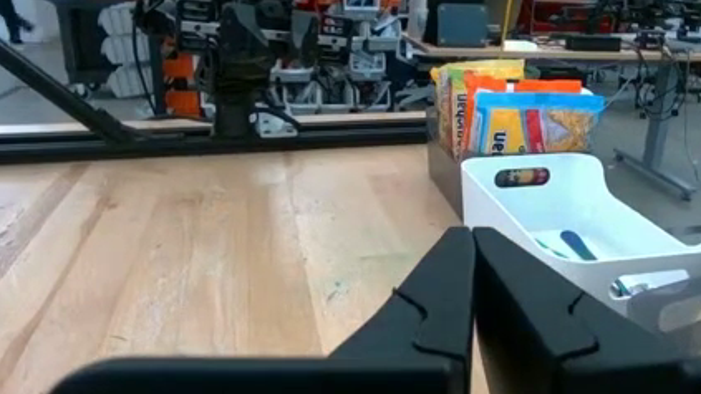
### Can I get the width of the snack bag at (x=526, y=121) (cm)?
A gripper closing on the snack bag at (x=526, y=121) needs an opening of about 5.7 cm.

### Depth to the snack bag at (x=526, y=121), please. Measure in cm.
From the viewpoint of this photo, the snack bag at (x=526, y=121) is 50.5 cm away.

